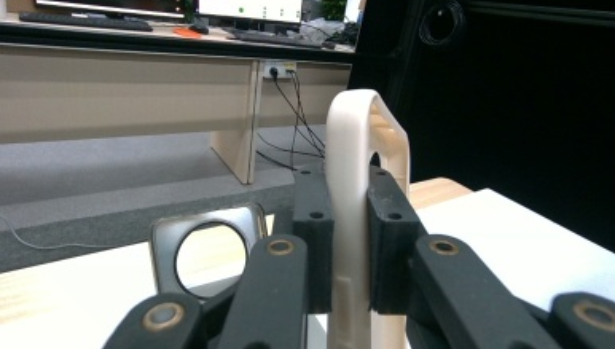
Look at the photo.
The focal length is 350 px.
Prompt: In this photo, does point (297, 227) lie less than 4 centimeters from the point the shot was taken from? (Y/N)
Response: N

Prompt: Estimate the distance between the camera and point (344, 273). (in centimetres)
Response: 9 centimeters

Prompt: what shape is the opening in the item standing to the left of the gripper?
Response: The opening is round.

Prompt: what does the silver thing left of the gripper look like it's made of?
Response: shiny metal, by the look

Prompt: Identify whichever of the spot seen at (357, 217) and point (32, 171) lies farther from the camera.
Response: point (32, 171)

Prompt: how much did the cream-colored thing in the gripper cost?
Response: can't tell from a photo

